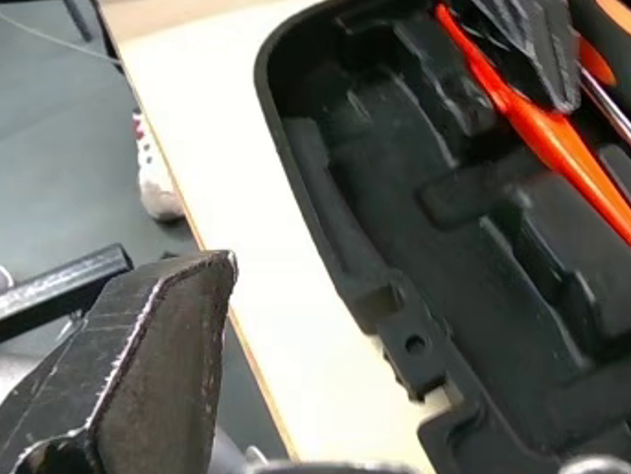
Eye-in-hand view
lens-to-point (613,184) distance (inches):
7.9
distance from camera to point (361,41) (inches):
9.4
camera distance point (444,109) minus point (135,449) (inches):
6.2
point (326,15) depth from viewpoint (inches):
9.2
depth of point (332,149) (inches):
9.1
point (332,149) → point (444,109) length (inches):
1.5
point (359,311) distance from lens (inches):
7.1
